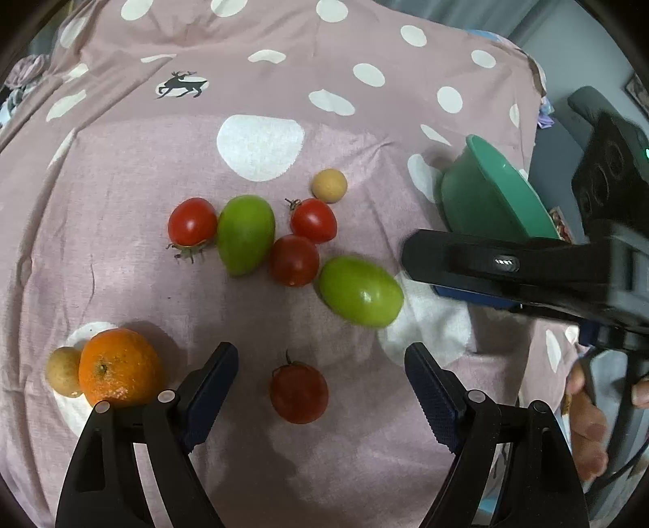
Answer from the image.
1. The surface at <366, 235> farther than the red tomato @ <299, 393> by in centimeters? Just the number.
7.7
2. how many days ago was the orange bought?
can't tell from the photo
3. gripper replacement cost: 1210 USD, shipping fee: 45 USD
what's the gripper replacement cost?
1210 USD
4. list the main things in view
red tomatoes, green oval fruits, an orange, small tan round items, green bowl, polka-dot cloth, black grippers, part of a hand
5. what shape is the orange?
round, roughly a sphere
